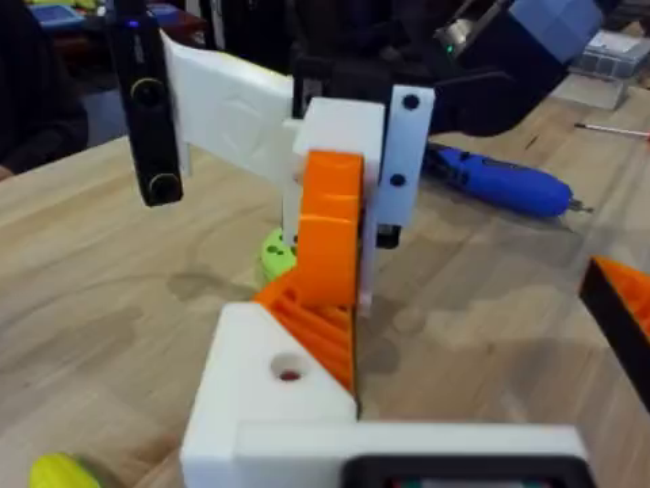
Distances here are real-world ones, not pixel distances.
The segment joining the spot at pixel <103, 437> and the spot at pixel <364, 198> has a length of 245 mm.
Relative to the camera, the spot at pixel <511, 289> sits at a depth of 421 mm.
Between the spot at pixel <610, 388> and the spot at pixel <103, 136>, the one more in the foreground is the spot at pixel <610, 388>.
The distance from the camera to the spot at pixel <169, 269> is 444 mm.
Of the spot at pixel <64, 77> and the spot at pixel <364, 198>, the lower depth value goes to the spot at pixel <364, 198>.
A string stretched from the spot at pixel <511, 289> to the spot at pixel <64, 77> would measure 1121 mm.
Measured from the camera, the spot at pixel <103, 437> is 315 mm away.
